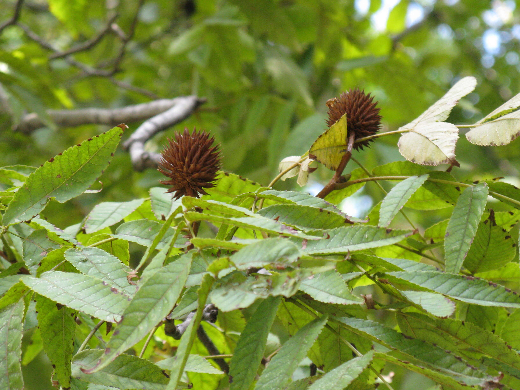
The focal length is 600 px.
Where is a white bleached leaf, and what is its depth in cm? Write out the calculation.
Pixel: (445, 103)
Edges: (401, 128), (476, 79)
Size in pixels = √((476 - 401)² + (128 - 79)²) = 90 px
Actual size ≈ 4.0 cm
Depth = focal length × actual size / size in pixels = 600 × 4.0 / 90 = 26.7 cm
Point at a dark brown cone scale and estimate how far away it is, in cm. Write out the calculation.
Pixel: (189, 164)
Edges: (178, 198), (199, 131)
Size in pixels = √((199 - 178)² + (198 - 131)²) = 70 px
Actual size ≈ 3.4 cm
Depth = focal length × actual size / size in pixels = 600 × 3.4 / 70 = 29.1 cm
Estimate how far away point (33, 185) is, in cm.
25.9
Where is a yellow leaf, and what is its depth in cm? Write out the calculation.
Pixel: (331, 145)
Edges: (322, 163), (346, 115)
Size in pixels = √((346 - 322)² + (163 - 115)²) = 54 px
Actual size ≈ 2.4 cm
Depth = focal length × actual size / size in pixels = 600 × 2.4 / 54 = 26.7 cm
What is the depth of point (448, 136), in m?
0.243
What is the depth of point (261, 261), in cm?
20.6
